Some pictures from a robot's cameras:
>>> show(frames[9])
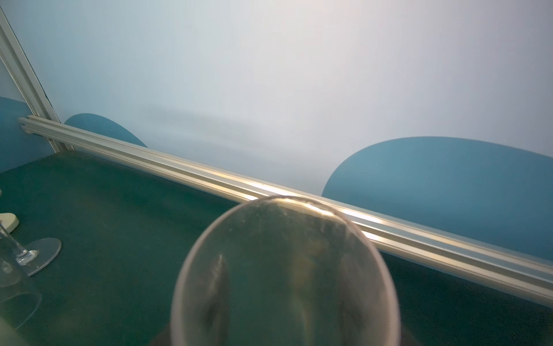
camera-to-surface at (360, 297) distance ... 0.070 m
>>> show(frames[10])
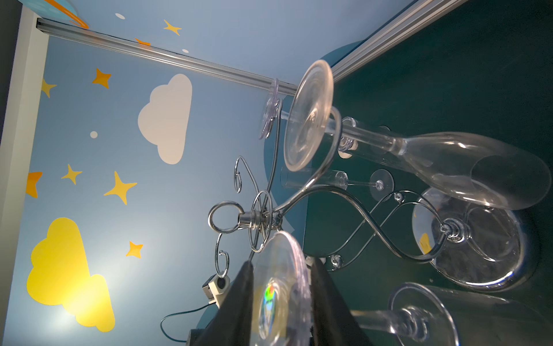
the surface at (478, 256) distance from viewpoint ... 0.264 m
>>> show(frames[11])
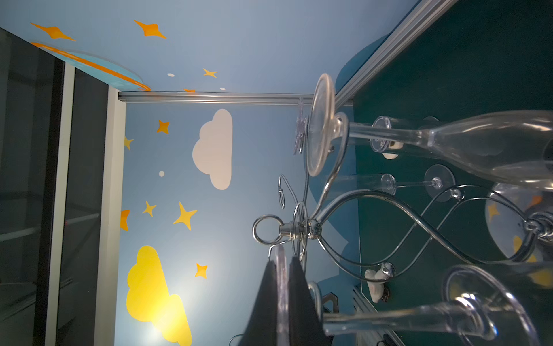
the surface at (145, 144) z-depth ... 0.790 m
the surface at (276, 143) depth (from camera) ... 0.826 m
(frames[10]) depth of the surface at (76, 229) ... 0.640 m
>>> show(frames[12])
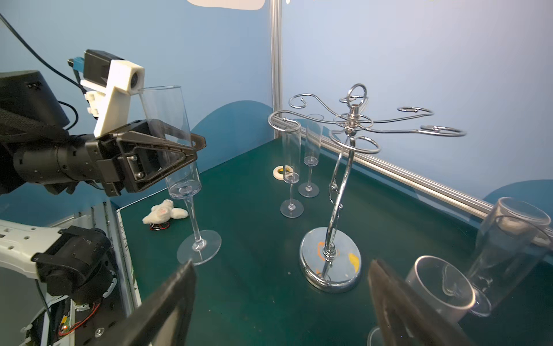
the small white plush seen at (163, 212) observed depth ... 0.532 m
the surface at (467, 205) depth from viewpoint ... 0.494 m
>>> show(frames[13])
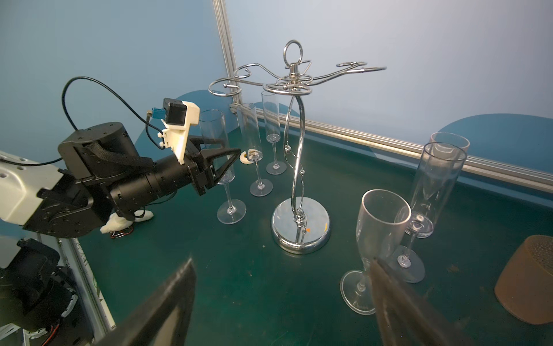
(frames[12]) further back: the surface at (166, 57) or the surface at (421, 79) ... the surface at (166, 57)
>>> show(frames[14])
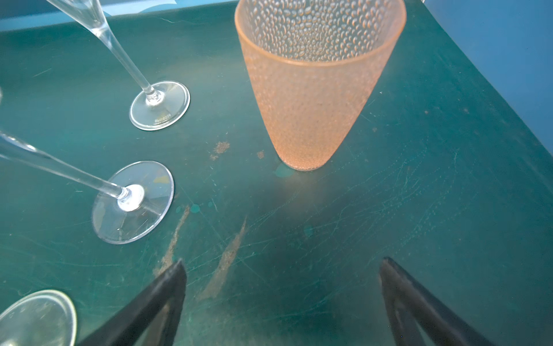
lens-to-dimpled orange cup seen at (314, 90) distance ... 0.088 m
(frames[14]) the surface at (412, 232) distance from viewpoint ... 0.151 m
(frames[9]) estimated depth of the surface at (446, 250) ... 0.235 m
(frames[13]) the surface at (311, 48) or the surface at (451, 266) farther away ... the surface at (311, 48)
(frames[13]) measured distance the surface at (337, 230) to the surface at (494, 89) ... 0.463 m
